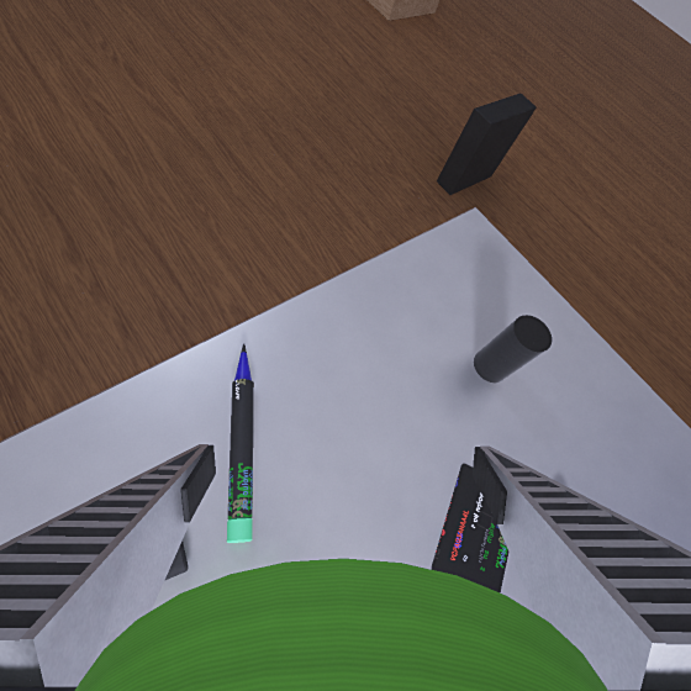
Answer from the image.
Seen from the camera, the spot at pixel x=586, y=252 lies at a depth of 186.9 centimetres.
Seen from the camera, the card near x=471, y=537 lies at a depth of 31.5 centimetres.
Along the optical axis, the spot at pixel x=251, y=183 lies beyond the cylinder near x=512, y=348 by 127.4 centimetres.
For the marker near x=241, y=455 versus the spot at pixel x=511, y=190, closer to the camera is the marker near x=241, y=455.
